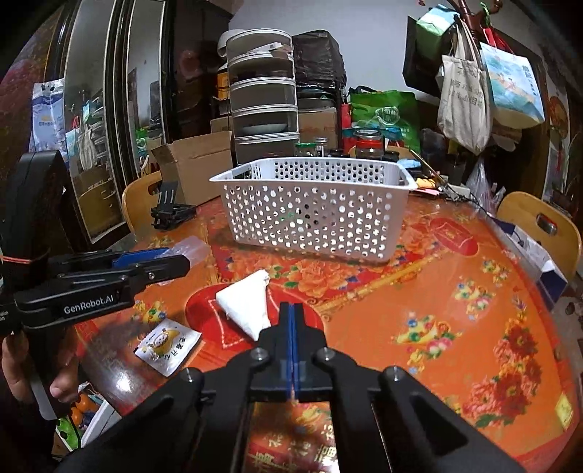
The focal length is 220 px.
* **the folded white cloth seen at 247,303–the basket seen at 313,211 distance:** 13.1 centimetres.
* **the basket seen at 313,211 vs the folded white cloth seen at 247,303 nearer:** The folded white cloth.
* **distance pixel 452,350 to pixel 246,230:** 30.0 centimetres.
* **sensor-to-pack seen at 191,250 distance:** 17.6 centimetres.
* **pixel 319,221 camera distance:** 26.8 centimetres.
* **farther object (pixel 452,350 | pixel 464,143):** Pixel 464,143.
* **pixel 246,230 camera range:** 32.0 centimetres.
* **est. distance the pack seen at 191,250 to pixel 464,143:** 95.6 centimetres.
